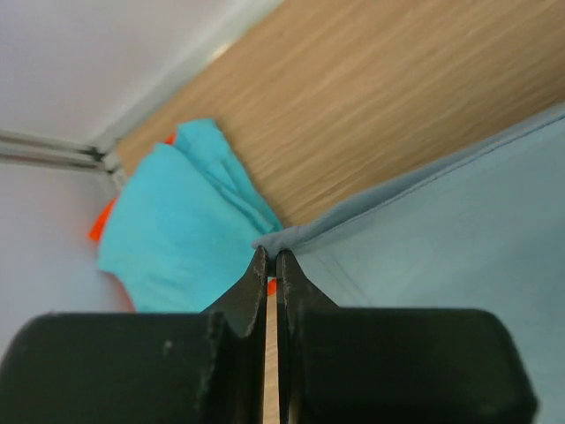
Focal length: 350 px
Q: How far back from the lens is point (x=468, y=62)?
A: I'd estimate 313 mm.
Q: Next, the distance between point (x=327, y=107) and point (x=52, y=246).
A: Just about 361 mm.
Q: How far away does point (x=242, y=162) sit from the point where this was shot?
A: The depth is 402 mm.
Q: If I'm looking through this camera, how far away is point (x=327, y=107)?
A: 363 mm or so.
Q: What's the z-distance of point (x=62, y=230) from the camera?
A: 435 mm or so.
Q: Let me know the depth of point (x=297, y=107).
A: Somewhere near 375 mm.
